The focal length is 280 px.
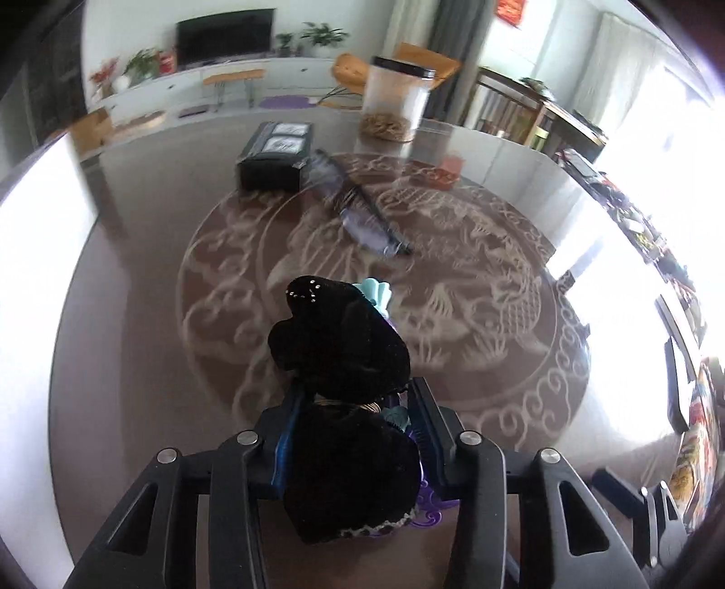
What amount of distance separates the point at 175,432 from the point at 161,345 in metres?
0.055

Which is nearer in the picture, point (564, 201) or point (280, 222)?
point (280, 222)

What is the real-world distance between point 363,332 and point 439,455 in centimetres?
5.7

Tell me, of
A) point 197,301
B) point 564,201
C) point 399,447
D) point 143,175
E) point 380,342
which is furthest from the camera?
point 564,201

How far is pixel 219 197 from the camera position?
0.222m

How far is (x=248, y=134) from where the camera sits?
12.08 inches

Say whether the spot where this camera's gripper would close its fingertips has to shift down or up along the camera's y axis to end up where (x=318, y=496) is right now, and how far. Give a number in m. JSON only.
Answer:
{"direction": "down", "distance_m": 0.028}

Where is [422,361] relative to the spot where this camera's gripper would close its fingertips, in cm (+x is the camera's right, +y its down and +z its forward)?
(4.1, -0.6, 3.7)

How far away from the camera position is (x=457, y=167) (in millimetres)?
342

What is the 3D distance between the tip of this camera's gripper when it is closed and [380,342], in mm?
31

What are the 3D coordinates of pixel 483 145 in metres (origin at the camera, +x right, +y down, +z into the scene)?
(0.257, -0.338, 0.441)

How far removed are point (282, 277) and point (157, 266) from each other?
103mm

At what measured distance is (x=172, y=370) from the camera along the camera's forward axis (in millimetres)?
136

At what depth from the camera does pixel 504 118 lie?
5.348ft

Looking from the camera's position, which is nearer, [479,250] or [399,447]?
[399,447]

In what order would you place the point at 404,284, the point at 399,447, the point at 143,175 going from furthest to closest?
the point at 143,175 → the point at 404,284 → the point at 399,447

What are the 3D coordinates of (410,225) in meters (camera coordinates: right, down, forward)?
(0.049, -0.080, 0.238)

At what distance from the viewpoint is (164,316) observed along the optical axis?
15.3 cm

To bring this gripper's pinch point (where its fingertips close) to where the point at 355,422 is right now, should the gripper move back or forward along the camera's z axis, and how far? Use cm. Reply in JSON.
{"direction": "back", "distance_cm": 3.3}

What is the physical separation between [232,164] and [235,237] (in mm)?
131

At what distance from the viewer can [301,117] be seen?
0.364 meters

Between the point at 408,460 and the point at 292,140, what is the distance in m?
0.278

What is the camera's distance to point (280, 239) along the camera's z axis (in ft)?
0.666

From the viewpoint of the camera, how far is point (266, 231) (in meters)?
0.205

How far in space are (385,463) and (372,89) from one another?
0.418 metres

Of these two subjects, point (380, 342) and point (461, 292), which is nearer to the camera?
point (380, 342)

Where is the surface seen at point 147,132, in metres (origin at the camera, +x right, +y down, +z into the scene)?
(-1.674, -1.476, 1.416)
